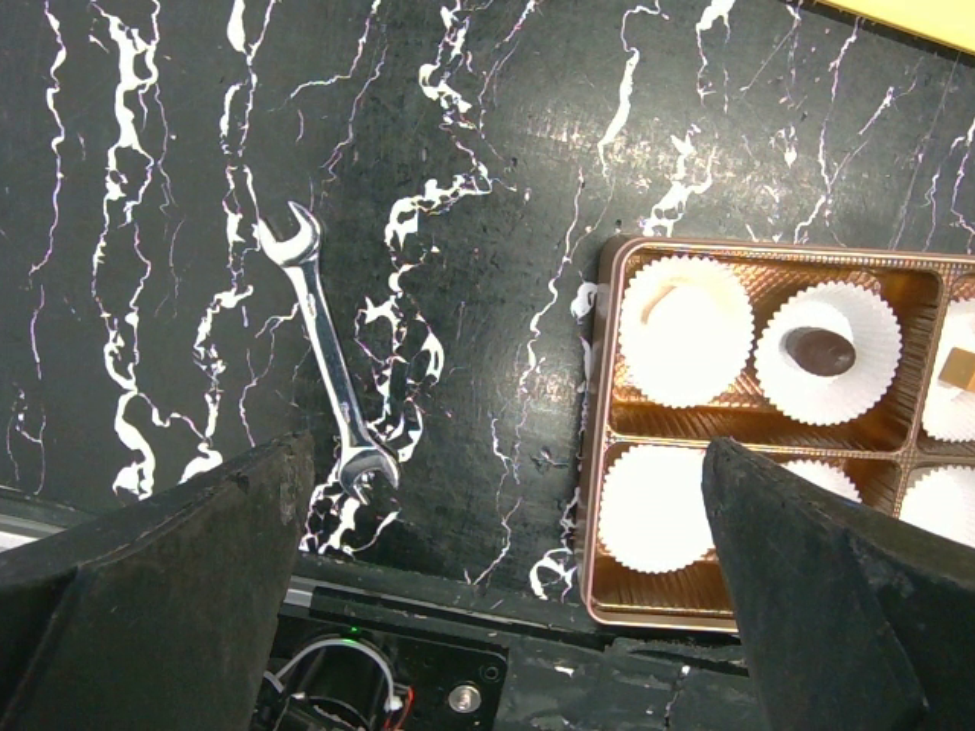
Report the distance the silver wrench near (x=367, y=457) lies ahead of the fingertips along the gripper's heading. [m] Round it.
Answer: That'd be 0.13 m.
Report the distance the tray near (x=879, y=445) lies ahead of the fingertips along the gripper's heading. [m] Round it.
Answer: That'd be 0.10 m.
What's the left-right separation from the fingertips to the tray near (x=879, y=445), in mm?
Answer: 190 mm to the right, roughly.
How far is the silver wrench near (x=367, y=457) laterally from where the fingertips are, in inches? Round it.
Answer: My estimate is 3 in to the left.
